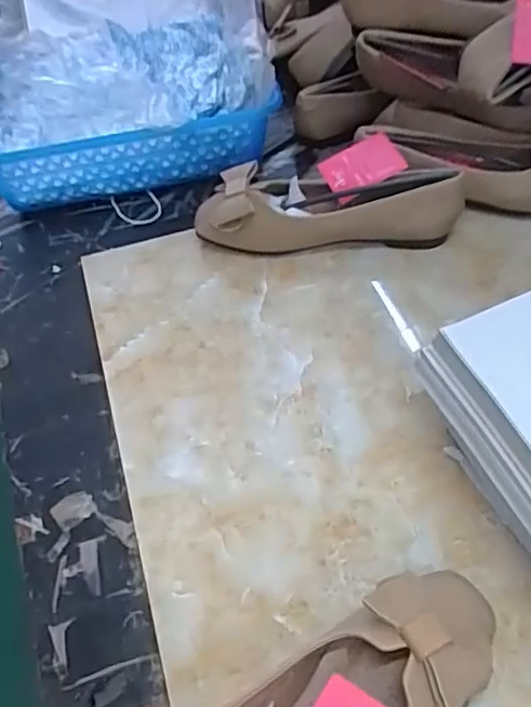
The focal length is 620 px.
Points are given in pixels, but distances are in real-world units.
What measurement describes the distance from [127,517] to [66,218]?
0.362 m

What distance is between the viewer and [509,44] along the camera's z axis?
0.545m

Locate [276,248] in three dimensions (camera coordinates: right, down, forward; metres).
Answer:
(0.011, -0.102, 0.607)

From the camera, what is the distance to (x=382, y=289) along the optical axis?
56.4cm

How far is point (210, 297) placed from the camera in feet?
1.926

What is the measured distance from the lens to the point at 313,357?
52.6 cm

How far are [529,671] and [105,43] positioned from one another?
0.723m

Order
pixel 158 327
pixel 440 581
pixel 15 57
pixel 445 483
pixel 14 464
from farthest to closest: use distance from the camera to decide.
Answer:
pixel 15 57 > pixel 158 327 > pixel 14 464 > pixel 445 483 > pixel 440 581

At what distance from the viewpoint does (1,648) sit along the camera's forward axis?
49.54 inches

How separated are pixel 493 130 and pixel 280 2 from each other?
1.267 ft

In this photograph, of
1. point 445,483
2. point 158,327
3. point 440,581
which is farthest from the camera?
point 158,327

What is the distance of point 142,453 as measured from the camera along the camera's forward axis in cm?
48.5

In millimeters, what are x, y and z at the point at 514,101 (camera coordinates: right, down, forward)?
(251, -253, 619)

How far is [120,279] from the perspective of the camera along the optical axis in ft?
1.993

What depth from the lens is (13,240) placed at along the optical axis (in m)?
0.680

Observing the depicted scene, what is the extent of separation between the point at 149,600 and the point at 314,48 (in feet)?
2.356

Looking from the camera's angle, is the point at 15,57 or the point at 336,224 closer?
the point at 336,224

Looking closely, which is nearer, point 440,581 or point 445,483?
point 440,581

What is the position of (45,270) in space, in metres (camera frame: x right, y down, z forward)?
(-0.219, -0.082, 0.641)

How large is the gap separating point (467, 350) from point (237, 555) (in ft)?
0.696

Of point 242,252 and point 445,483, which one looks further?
point 242,252

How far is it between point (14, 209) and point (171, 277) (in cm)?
21.4

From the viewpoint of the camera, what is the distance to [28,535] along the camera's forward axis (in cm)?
46.2
